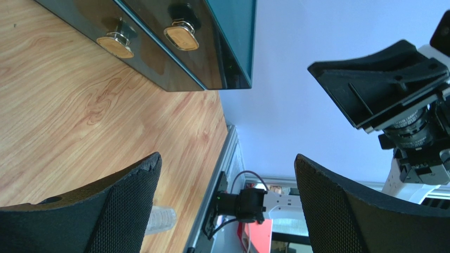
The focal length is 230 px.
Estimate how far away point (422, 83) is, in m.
0.232
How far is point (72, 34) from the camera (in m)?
0.246
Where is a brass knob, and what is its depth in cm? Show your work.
Pixel: (178, 32)
Opposite edges: (172, 23), (195, 49)
Span in pixels = √((195 − 172)² + (49 − 23)²) = 35 px
Physical span ≈ 3.4 cm
Depth = focal length × physical span / span in pixels = 230 × 3.4 / 35 = 22.3 cm
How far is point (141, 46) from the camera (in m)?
0.264
